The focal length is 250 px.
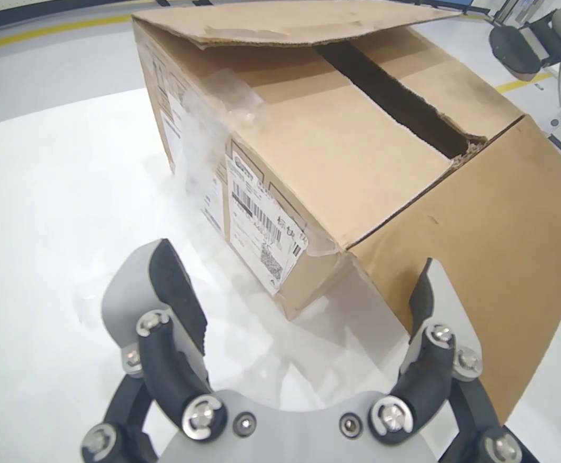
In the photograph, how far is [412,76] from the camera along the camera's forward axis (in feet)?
0.804

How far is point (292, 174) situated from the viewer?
0.460 feet

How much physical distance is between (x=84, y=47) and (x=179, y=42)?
6.558 ft

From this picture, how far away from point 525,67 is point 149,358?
35.9 centimetres

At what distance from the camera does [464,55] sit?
2771 millimetres

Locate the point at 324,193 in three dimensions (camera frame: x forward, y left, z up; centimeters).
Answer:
(13.7, -2.4, 2.1)

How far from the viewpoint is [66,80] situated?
135.7 centimetres

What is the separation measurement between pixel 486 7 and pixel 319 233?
6.169 m

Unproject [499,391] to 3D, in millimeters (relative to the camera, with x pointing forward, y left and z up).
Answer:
(110, -112, -82)

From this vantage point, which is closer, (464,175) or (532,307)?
(532,307)

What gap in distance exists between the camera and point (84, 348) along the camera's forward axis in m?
0.213

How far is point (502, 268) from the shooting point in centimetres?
13.8

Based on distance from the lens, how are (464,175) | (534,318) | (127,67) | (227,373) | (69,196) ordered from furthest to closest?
(127,67) → (69,196) → (227,373) → (464,175) → (534,318)

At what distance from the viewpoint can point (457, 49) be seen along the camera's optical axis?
2808 mm

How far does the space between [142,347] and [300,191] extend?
0.320 ft

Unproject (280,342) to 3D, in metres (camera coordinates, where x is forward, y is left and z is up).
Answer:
(0.237, 0.000, -0.107)

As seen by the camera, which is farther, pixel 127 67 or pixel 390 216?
pixel 127 67

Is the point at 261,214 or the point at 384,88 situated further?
the point at 384,88

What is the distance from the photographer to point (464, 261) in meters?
0.134

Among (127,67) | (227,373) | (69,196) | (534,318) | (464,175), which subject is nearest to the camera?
(534,318)

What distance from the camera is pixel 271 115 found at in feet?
0.523

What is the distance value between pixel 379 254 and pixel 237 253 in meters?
0.172

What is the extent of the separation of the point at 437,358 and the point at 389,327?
216mm
